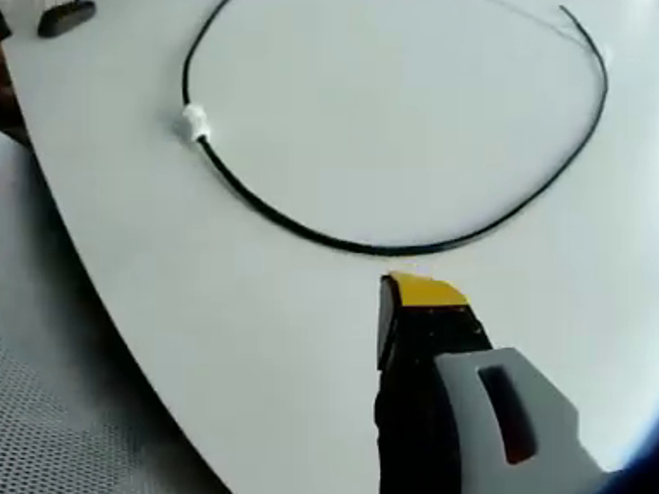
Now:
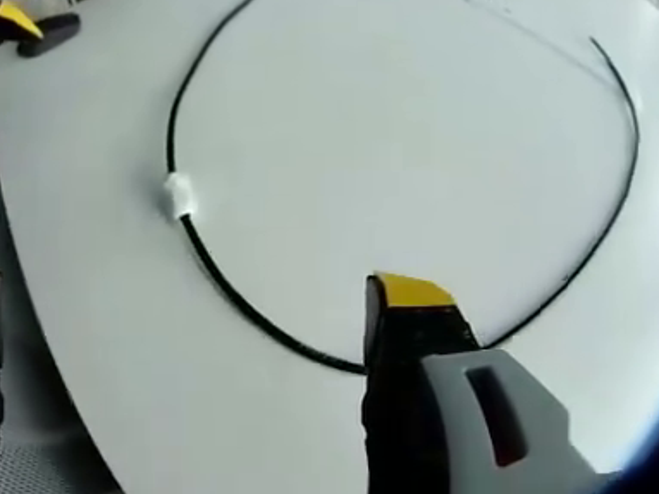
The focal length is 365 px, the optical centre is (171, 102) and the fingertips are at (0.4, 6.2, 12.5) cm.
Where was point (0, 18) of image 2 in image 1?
out of view
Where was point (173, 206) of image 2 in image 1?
[190, 130]
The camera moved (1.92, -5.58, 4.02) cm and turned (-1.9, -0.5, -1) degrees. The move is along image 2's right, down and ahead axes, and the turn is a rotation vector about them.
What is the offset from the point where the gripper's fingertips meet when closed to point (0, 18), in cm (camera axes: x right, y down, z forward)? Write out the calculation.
In image 1: out of view, so can't triangulate
Depth by eye: about 27.0 cm
Right of the camera: about -14.0 cm
Down from the camera: about -6.9 cm
Offset = (right, down, depth) - fingertips = (-14.0, -6.9, 27.0) - (0.4, 6.2, 12.5) = (-14.4, -13.1, 14.5) cm
Between the fingers? no
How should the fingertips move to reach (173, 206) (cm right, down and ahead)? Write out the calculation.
In image 1: (190, 130)
Lens distortion: small
With the camera's turn undone = (190, 130) rotated by (1.9, 0.5, 1) degrees = (193, 118)
Disparity in y = 118 - 206 = -88 px
Pixels from centre = 118 - 102 = 16 px
Depth = (focal length * move down - pixels from centre * move ahead) / disparity = (365 * (-5.58) - 16 * 4.02) / (-88) = (-2036.7 - 64.32) / (-88) = -2101.02 / (-88) = 23.9 cm
Right of the camera: about 0.1 cm
Down from the camera: about 7.0 cm
Offset = (right, down, depth) - fingertips = (0.1, 7.0, 23.9) - (0.4, 6.2, 12.5) = (-0.3, 0.8, 11.4) cm
Between the fingers? no
